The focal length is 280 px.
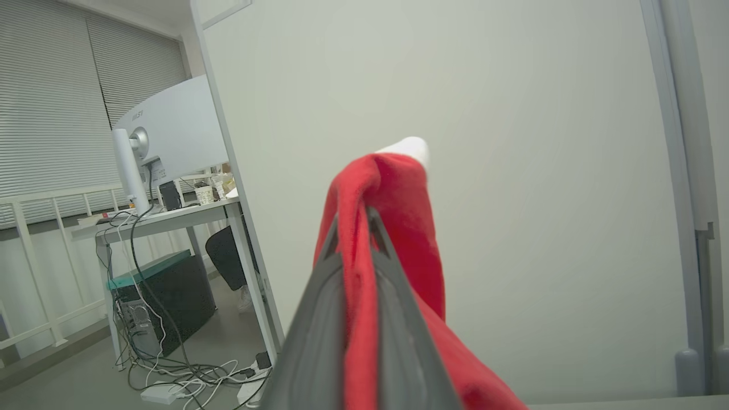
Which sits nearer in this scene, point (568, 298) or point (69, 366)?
point (568, 298)

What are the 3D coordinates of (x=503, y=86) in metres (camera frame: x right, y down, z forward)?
(0.282, -0.224, 0.561)

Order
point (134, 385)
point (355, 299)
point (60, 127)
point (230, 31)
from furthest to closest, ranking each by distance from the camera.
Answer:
point (60, 127) > point (134, 385) > point (230, 31) > point (355, 299)

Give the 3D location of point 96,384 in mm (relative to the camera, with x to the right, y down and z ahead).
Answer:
(-1318, 924, 1294)

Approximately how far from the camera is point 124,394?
46.03 inches

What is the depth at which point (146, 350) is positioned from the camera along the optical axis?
139.1 centimetres

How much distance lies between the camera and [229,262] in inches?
62.02

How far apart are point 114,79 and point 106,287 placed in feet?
6.43

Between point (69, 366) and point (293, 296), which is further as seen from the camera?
point (69, 366)

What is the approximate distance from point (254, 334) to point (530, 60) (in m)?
1.65

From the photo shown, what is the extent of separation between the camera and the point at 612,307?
0.55m

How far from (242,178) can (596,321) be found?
0.90 m

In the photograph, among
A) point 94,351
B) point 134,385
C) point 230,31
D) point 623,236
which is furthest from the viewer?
point 94,351

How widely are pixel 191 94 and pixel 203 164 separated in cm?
27.7

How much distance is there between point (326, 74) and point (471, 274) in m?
0.57

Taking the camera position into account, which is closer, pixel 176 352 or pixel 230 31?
pixel 230 31

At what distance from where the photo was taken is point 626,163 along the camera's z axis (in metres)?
0.52

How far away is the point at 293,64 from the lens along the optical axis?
0.68 metres

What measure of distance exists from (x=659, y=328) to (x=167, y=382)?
1.69 meters

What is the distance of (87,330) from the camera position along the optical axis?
5.882 feet

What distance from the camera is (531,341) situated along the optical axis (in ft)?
2.01

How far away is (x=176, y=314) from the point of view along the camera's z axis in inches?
60.31

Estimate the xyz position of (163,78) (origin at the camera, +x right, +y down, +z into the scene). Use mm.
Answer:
(-2002, -1191, 2741)
